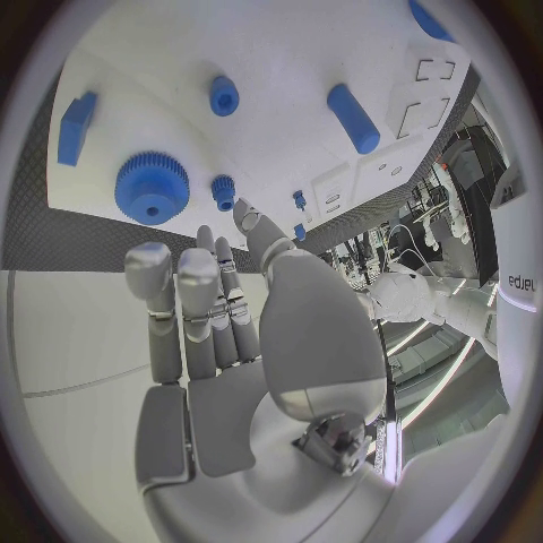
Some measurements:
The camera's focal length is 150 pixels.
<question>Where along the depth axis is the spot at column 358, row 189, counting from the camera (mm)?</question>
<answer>Roughly 215 mm.</answer>
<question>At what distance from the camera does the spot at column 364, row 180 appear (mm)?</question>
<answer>Close to 193 mm.</answer>
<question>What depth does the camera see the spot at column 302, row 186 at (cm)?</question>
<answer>Roughly 18.3 cm.</answer>
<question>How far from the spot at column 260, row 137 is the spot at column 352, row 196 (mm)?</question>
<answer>My estimate is 209 mm.</answer>
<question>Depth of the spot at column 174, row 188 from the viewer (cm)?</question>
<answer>9.9 cm or so.</answer>
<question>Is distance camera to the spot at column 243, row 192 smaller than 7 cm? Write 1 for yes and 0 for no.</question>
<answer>0</answer>
